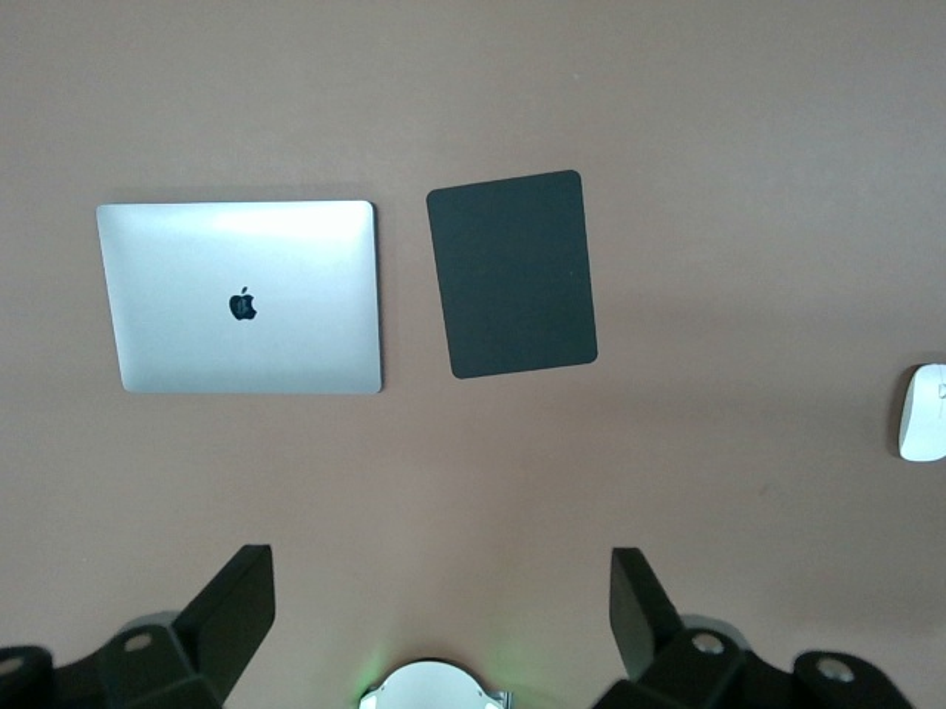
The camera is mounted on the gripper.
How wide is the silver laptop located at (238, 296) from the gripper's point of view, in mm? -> 210 mm
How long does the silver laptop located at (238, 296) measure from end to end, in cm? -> 30.5 cm
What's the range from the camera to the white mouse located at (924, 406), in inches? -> 24.3 in
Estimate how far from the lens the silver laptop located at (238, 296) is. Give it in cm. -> 63.0 cm
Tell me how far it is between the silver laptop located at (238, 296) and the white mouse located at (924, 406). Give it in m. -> 0.760 m
